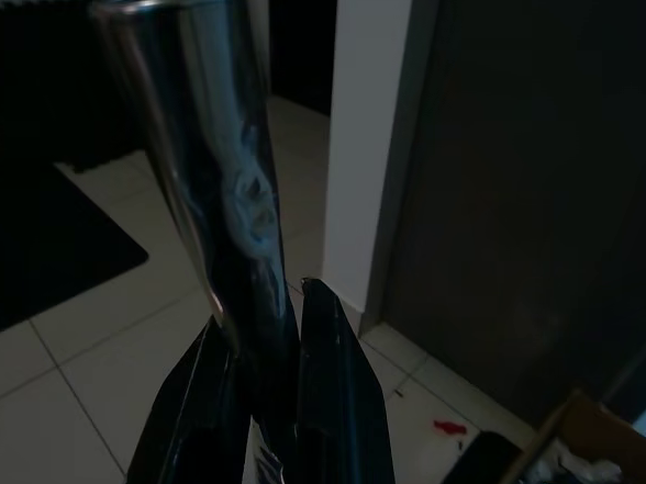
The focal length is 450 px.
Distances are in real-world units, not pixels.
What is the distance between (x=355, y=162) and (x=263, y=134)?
2.495ft

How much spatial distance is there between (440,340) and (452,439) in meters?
0.19

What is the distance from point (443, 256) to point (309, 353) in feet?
2.55

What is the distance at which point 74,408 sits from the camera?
854mm

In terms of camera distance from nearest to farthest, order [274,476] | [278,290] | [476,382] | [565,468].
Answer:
[278,290] < [274,476] < [565,468] < [476,382]

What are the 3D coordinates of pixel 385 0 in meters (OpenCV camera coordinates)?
(0.089, -0.344, 0.629)

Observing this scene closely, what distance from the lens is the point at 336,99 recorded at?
78.3cm

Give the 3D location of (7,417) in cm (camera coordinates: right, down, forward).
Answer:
(-59.6, 33.2, 83.9)

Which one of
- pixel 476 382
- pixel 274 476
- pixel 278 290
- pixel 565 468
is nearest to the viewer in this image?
pixel 278 290

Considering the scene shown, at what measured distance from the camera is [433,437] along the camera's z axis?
32.16 inches

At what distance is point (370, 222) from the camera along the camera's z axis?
2.747 feet

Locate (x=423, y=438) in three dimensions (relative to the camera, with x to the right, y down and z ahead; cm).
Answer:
(18.4, 36.0, 81.5)

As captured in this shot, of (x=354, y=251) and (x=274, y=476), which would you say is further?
(x=354, y=251)

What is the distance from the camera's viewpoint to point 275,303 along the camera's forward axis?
69 mm

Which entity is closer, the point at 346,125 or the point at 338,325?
the point at 338,325

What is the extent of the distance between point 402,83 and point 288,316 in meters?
0.67

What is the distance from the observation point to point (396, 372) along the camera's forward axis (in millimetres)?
926

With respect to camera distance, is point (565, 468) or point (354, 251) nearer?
point (565, 468)

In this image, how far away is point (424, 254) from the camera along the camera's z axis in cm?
84.7

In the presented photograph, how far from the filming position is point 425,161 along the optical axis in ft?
2.51

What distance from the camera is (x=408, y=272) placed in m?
0.90

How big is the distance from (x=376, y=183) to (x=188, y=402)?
0.74 metres
